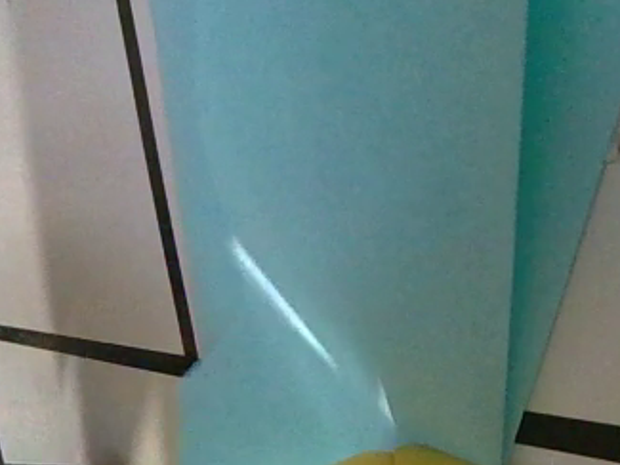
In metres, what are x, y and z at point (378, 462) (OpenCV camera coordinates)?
(0.008, 0.026, 0.086)

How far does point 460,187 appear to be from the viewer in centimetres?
7.8

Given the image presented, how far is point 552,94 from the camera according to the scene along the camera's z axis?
0.069 m

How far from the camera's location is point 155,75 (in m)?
0.116

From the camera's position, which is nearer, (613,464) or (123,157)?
(613,464)

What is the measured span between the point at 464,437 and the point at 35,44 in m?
0.106

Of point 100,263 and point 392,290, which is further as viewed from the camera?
point 100,263

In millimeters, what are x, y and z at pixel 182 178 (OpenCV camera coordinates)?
(-19, -8, 116)

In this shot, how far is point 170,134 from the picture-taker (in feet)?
0.381

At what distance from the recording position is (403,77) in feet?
0.263

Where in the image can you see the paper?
(359, 92)

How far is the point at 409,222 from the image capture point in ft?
0.274

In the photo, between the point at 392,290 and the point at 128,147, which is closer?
the point at 392,290

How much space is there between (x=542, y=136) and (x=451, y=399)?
0.032 m

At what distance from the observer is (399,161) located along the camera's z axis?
83mm

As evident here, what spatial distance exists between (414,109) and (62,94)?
0.081 meters

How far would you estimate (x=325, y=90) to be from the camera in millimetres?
89
